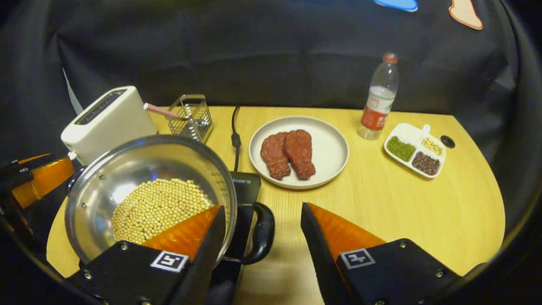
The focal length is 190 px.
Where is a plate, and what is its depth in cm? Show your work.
Position in the image: (329, 144)
Edges: (248, 152), (348, 152)
Span in the image = 348 - 248 = 100 px
Physical span: about 20.9 cm
Depth = focal length * physical span / span in the image = 190 * 20.9 / 100 = 39.7 cm
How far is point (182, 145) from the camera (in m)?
0.24
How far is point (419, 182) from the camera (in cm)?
29.1
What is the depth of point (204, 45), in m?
0.44
